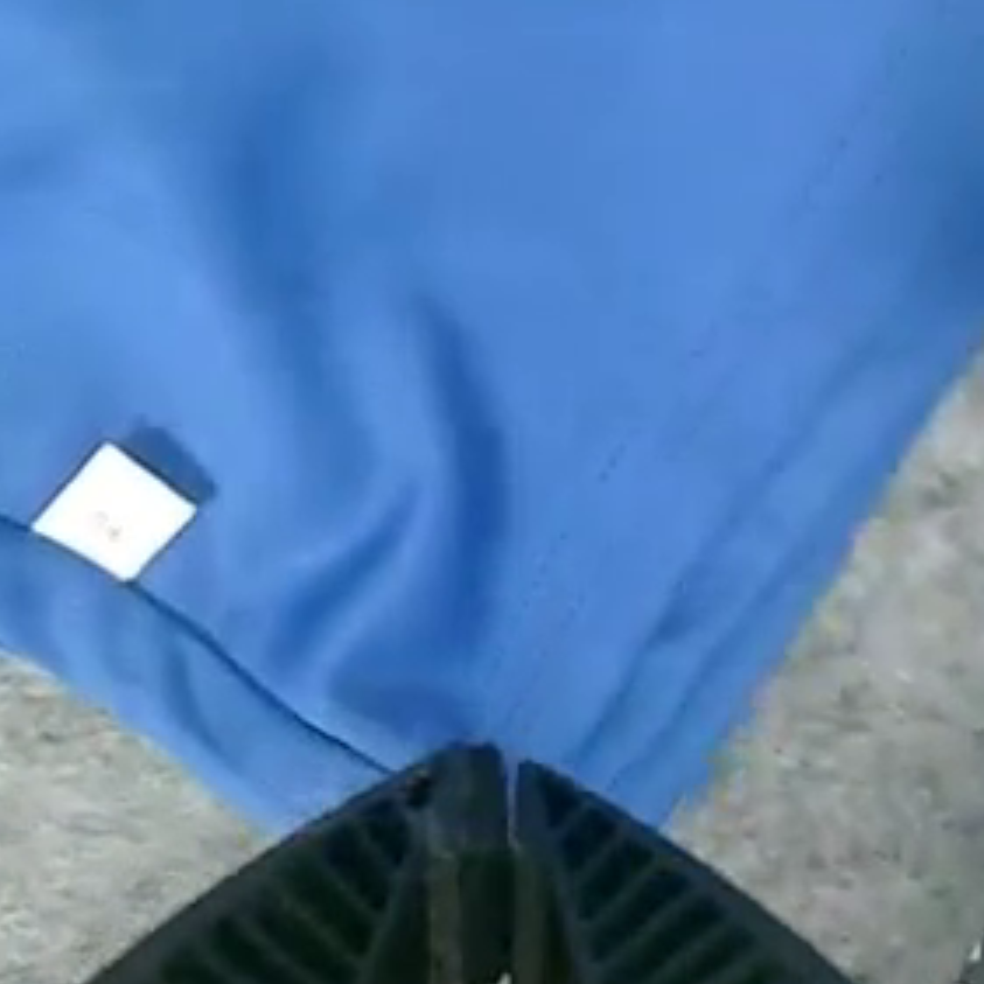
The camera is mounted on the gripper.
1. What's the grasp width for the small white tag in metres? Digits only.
0.015
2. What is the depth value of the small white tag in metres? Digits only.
0.211
